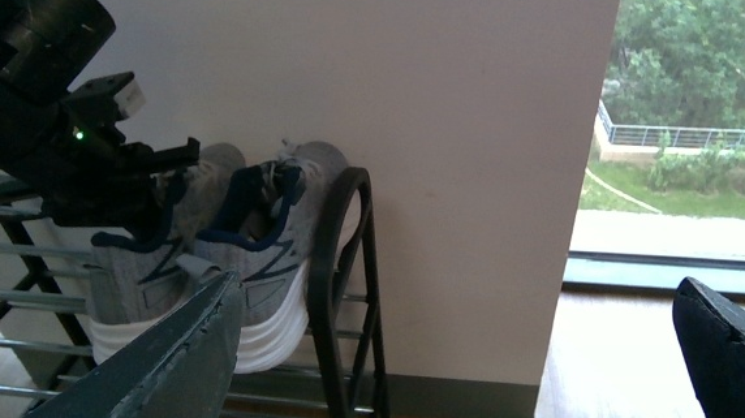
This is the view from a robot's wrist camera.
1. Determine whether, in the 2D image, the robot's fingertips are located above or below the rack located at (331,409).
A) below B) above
B)
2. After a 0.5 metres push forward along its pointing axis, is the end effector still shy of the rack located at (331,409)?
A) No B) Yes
A)
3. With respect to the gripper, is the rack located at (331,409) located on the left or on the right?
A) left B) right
A)
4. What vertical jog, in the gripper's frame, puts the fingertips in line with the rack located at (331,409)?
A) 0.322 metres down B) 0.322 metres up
A)
